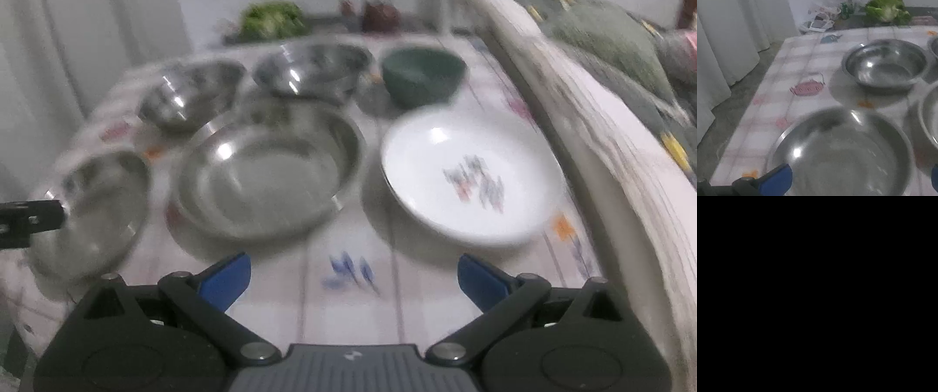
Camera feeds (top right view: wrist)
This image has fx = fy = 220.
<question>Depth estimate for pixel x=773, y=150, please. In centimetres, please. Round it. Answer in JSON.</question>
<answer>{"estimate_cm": 30}</answer>
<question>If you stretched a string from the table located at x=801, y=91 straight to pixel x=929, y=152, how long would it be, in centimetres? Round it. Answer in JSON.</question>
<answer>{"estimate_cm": 27}</answer>
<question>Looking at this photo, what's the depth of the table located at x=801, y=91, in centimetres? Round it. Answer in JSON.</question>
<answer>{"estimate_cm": 45}</answer>
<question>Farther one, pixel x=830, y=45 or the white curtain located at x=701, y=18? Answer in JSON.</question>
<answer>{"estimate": "white curtain located at x=701, y=18"}</answer>
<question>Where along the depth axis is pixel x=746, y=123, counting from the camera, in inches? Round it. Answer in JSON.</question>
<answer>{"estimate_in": 16}</answer>
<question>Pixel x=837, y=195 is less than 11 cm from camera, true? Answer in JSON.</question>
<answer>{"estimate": false}</answer>
